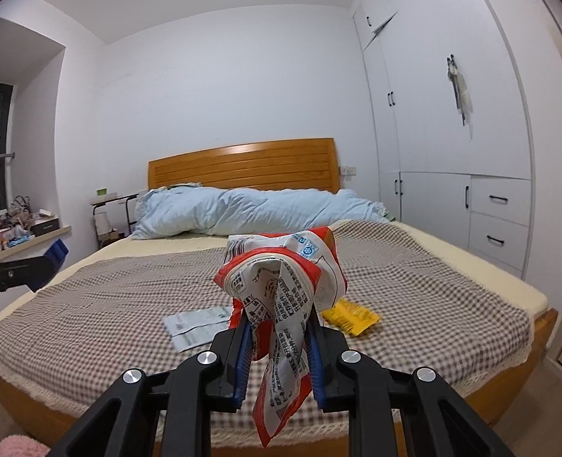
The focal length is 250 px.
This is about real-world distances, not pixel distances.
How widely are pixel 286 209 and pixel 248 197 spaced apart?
19.5cm

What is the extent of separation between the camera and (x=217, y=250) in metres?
1.01

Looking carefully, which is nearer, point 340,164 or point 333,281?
point 333,281

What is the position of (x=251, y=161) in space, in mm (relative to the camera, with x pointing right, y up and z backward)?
(-265, 595, -2163)

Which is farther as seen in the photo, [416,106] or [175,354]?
[416,106]

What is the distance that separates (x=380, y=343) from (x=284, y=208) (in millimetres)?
865

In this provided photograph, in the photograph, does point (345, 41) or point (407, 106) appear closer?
point (407, 106)

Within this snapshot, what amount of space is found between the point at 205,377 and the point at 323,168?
7.381ft

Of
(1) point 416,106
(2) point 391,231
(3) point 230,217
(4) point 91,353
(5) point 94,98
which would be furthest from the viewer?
(5) point 94,98

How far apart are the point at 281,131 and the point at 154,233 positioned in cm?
144.9

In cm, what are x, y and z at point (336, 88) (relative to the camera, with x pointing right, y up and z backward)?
(54.6, 139.2, -214.3)

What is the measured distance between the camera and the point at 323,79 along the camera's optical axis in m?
2.12

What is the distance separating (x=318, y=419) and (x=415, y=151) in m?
1.83

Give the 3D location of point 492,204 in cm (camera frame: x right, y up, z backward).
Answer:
(105.2, 14.5, -90.6)

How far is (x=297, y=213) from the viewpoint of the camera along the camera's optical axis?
44.59 inches

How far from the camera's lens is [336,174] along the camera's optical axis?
221.0cm

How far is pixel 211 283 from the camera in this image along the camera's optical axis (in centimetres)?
66.4

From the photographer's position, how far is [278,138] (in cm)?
220.4

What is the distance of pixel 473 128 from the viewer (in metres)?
0.94

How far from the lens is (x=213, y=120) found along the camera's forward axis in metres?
2.14

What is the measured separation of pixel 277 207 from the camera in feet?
3.79

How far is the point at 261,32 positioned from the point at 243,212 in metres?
2.16

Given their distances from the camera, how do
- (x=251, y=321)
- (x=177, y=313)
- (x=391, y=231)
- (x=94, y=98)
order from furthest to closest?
(x=94, y=98), (x=391, y=231), (x=177, y=313), (x=251, y=321)
